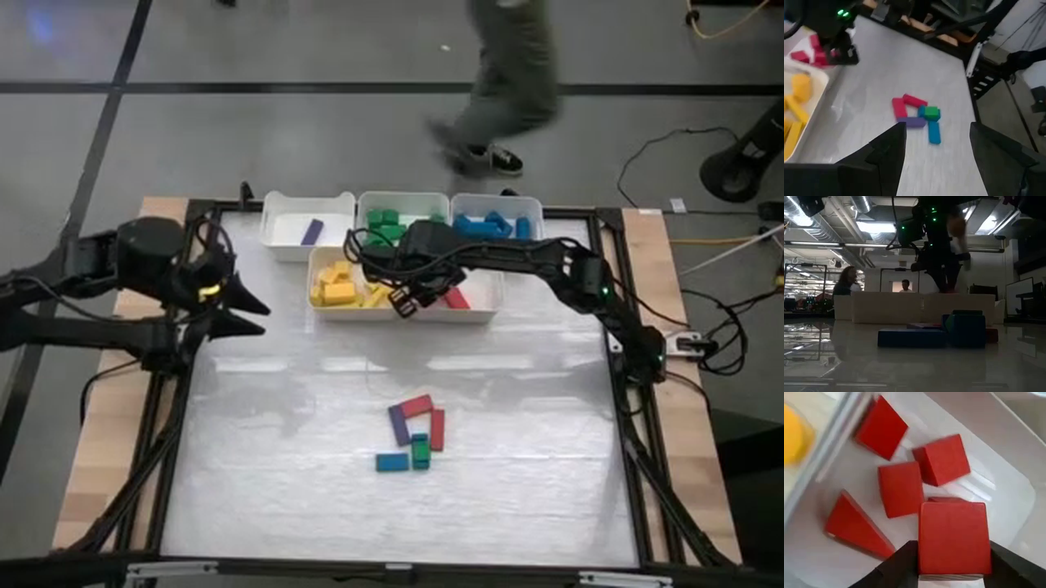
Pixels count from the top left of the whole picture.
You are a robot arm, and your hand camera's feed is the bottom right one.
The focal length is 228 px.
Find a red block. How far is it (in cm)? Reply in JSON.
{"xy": [954, 539], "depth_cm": 9.4}
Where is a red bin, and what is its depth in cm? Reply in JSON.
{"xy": [1011, 500], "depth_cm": 22.3}
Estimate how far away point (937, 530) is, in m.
0.10
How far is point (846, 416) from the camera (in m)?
0.10
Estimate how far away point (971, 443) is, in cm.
19.6
